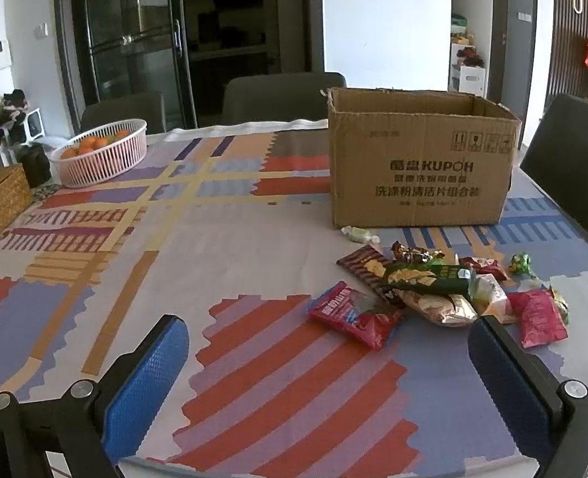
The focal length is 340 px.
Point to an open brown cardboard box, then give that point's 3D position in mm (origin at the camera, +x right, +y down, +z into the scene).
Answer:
[421, 161], at (142, -87, 354)

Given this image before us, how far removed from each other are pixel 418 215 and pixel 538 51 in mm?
2692

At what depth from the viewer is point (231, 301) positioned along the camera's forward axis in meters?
0.34

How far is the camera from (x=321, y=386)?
9.88 inches

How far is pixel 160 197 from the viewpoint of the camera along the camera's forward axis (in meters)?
0.55

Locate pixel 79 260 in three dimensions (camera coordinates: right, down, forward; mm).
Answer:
(-308, 34, 415)

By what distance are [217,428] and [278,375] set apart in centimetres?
6.8

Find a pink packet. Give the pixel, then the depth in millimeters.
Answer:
(536,318), 241 millimeters

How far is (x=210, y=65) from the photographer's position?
1780mm

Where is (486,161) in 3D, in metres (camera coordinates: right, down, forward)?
(0.224, -0.090, 0.343)

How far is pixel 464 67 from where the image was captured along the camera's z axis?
9.677 feet

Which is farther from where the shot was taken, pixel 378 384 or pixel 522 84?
pixel 522 84

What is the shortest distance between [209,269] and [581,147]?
0.91 meters

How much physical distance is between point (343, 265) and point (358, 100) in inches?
9.73

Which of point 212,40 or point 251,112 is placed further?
point 212,40

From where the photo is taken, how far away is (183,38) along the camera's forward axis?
1.48 metres

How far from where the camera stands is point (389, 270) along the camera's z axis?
0.31 metres

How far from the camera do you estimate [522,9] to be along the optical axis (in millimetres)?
2172

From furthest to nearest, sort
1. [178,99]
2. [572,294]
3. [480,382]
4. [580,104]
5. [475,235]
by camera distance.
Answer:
[178,99]
[580,104]
[475,235]
[572,294]
[480,382]
